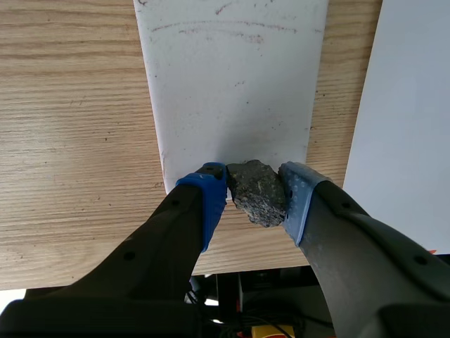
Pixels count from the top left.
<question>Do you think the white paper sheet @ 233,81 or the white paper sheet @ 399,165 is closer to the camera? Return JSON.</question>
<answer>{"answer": "white paper sheet @ 233,81"}</answer>
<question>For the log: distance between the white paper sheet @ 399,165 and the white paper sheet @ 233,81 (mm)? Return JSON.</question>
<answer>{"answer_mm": 97}</answer>
